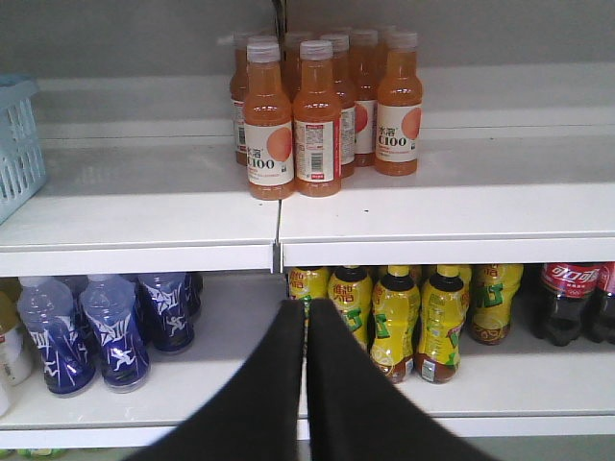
What's the depth to the orange bottles @ (317, 125)? Answer: 600 mm
What's the depth to point (159, 147)? Answer: 840 mm
What's the depth to point (492, 58)? Answer: 788 mm
